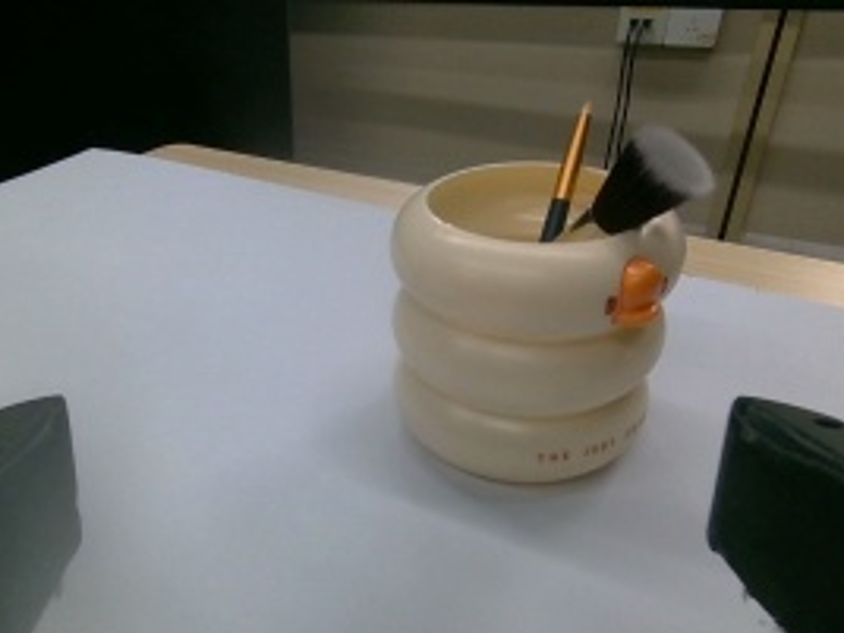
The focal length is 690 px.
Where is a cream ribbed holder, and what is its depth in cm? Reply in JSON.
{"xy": [530, 325], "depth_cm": 21.9}
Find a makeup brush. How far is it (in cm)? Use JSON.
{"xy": [562, 190], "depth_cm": 26.5}
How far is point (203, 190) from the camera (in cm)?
55.9
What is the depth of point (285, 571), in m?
0.24
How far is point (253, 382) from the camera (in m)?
0.33
